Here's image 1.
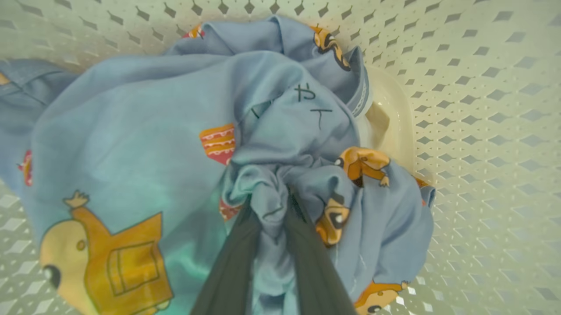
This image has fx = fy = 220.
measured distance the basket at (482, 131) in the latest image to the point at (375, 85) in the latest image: 60 mm
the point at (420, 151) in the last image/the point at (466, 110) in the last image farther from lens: The point at (420, 151) in the last image
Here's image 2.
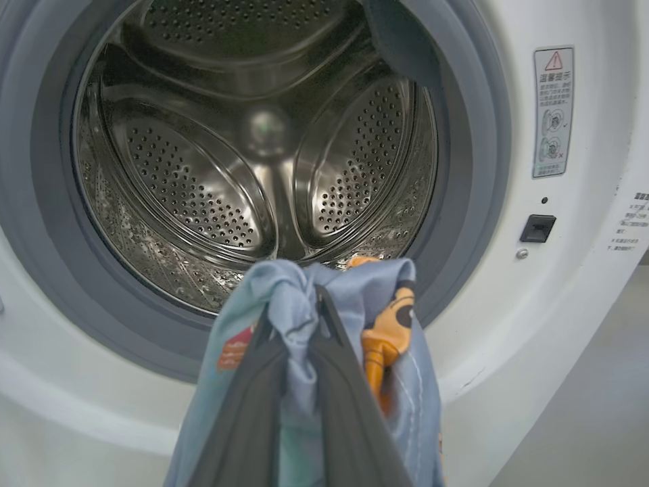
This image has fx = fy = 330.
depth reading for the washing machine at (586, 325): 285 mm
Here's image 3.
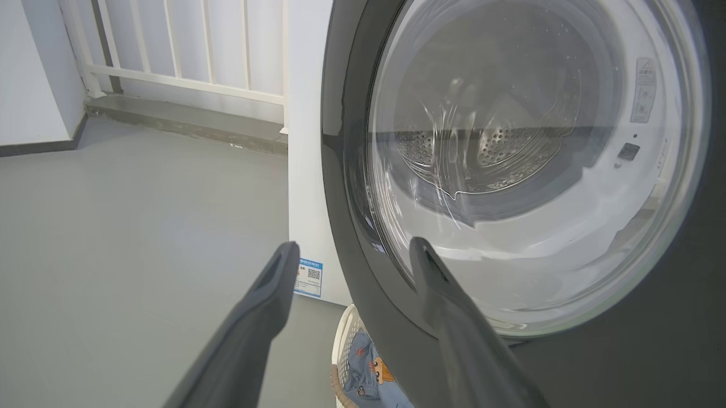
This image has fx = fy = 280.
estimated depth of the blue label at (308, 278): 582 mm
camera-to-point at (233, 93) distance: 1175 mm
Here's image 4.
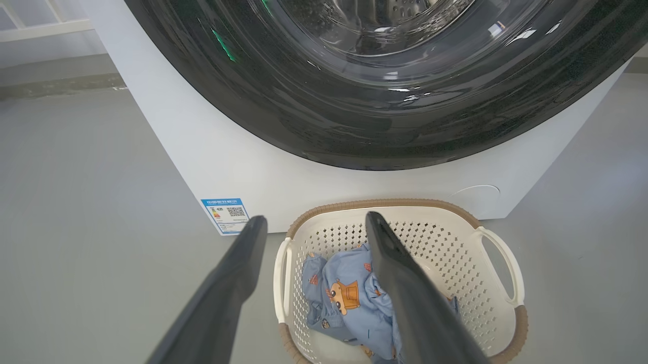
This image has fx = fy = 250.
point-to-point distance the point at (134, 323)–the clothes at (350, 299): 362 mm
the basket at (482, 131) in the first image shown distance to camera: 106 mm
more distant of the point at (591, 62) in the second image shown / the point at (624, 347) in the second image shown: The point at (624, 347) in the second image shown
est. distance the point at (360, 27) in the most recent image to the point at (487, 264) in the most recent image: 335 mm
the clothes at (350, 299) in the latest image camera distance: 341 mm
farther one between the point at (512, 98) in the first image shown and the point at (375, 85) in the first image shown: The point at (375, 85) in the first image shown
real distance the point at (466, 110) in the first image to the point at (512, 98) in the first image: 20 mm
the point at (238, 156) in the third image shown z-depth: 1110 mm
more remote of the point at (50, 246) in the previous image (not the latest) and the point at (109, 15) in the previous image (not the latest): The point at (109, 15) in the previous image (not the latest)
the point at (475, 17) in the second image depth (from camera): 165 mm
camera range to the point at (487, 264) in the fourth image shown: 328 mm
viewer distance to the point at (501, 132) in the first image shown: 99 mm
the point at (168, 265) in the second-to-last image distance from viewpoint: 650 mm
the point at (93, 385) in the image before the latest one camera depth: 430 mm
